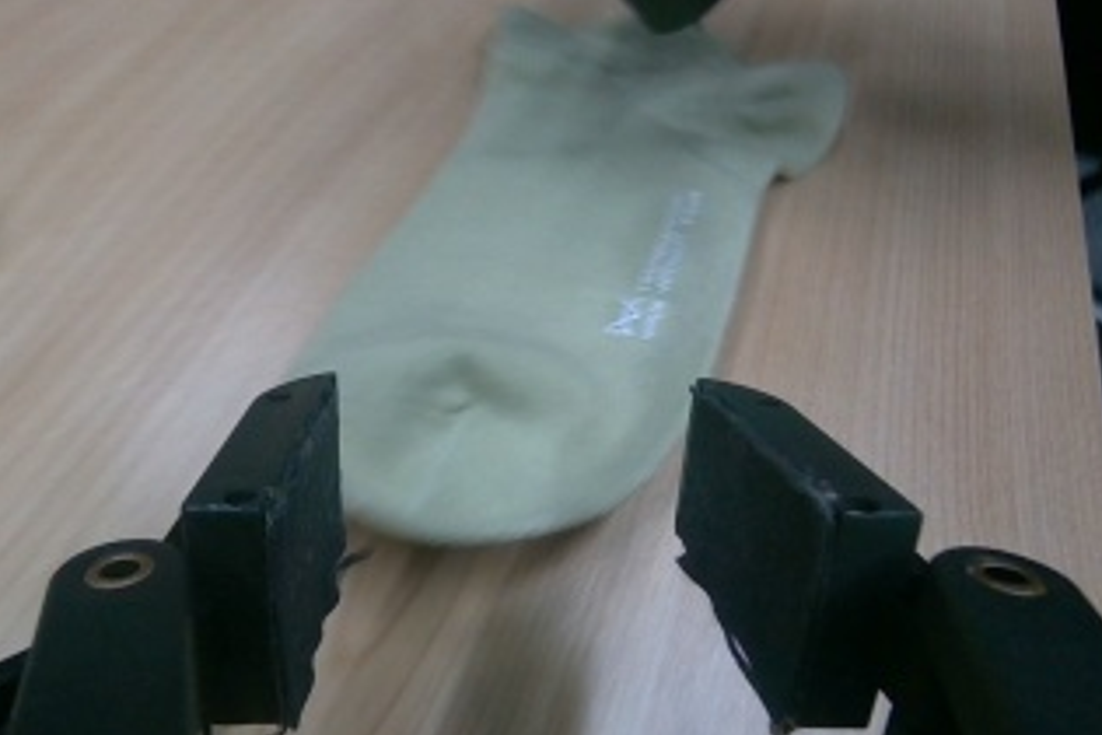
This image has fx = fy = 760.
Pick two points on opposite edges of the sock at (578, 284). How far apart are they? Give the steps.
Real size ≈ 7.5 cm
Opposite edges: (422, 203), (714, 355)
Apparent size = √((714 − 422)² + (355 − 203)²) = 329 px
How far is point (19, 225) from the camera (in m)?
0.164
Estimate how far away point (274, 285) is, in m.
0.161
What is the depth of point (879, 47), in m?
0.245
